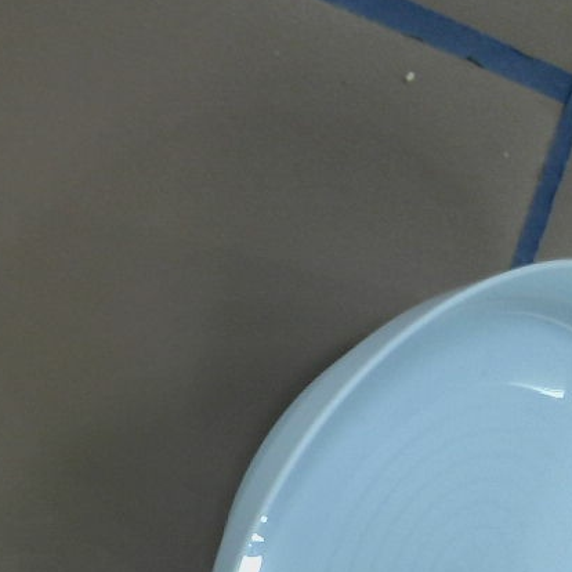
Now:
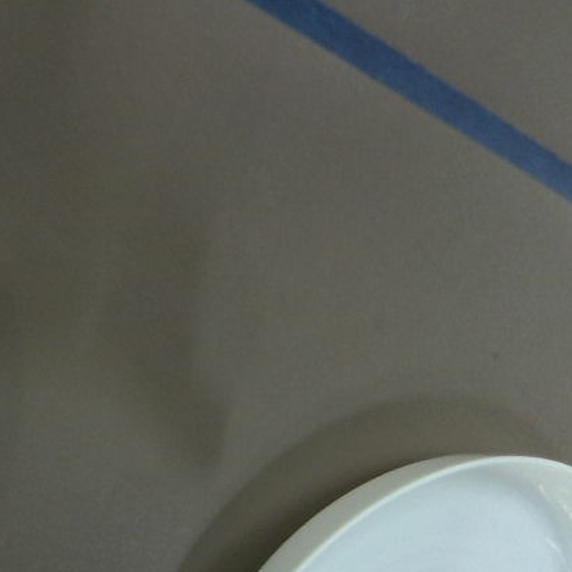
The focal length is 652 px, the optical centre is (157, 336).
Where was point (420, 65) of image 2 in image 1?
out of view
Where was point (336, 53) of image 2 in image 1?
out of view
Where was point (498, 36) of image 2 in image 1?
out of view
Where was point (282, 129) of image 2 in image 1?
out of view
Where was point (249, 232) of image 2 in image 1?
out of view
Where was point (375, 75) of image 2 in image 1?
out of view
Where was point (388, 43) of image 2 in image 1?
out of view
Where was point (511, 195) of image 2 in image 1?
out of view
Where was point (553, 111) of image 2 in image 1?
out of view
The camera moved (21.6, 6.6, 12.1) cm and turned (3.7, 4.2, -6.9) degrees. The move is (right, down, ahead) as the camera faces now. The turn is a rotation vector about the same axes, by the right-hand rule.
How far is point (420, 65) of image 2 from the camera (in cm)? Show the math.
Match in image 1: out of view, so can't triangulate
Estimated depth ≈ 19.6 cm
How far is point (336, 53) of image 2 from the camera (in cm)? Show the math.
Match in image 1: out of view, so can't triangulate
Estimated depth ≈ 18.6 cm
